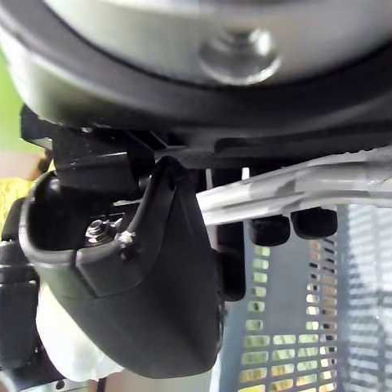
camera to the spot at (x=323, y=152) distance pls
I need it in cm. 7.6
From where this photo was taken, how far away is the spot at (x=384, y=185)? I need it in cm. 8.0
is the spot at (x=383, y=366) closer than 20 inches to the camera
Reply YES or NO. YES
